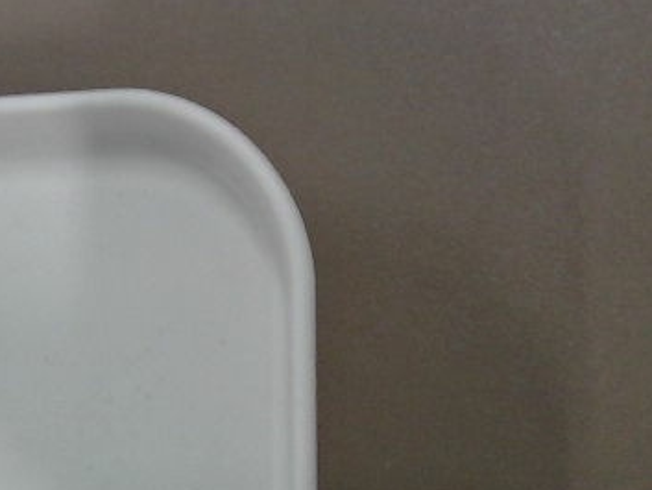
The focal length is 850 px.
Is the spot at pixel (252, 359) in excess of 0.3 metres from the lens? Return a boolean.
False
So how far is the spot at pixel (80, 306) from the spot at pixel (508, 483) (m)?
About 0.091 metres apart.
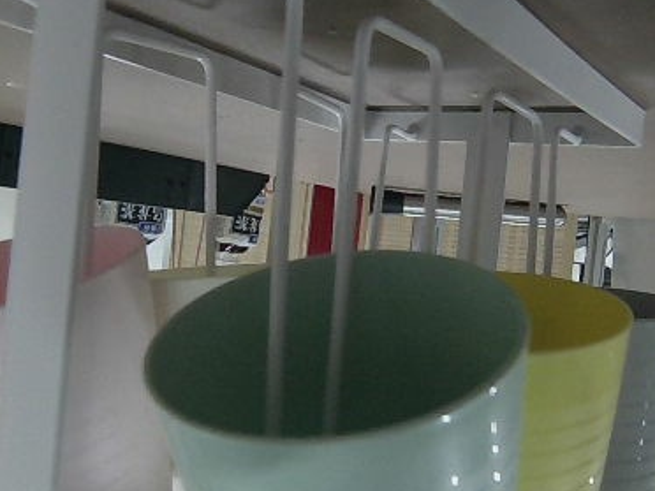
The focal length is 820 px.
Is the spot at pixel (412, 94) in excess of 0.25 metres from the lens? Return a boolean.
True
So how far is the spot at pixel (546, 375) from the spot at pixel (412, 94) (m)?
About 0.173 metres apart.
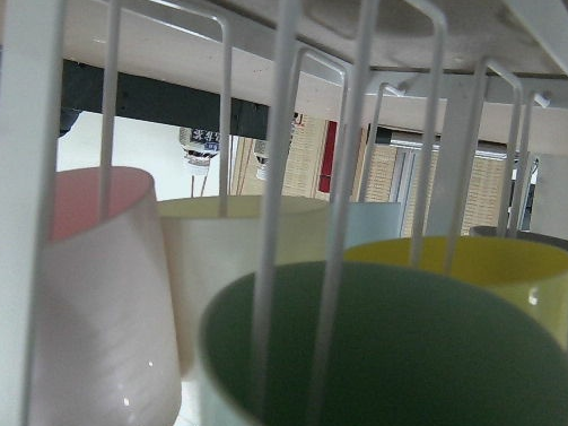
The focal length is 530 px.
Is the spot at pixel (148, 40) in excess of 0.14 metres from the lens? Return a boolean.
True
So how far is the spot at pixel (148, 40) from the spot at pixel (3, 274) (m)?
About 0.250 metres apart.
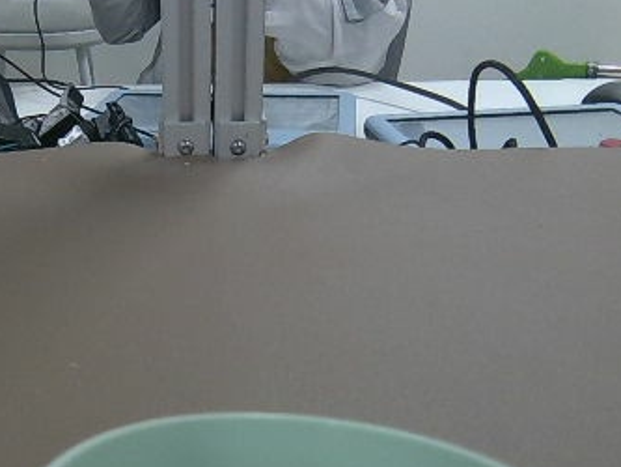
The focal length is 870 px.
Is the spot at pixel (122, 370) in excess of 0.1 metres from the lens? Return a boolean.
True
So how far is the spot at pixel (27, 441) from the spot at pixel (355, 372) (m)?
About 0.122 metres apart.
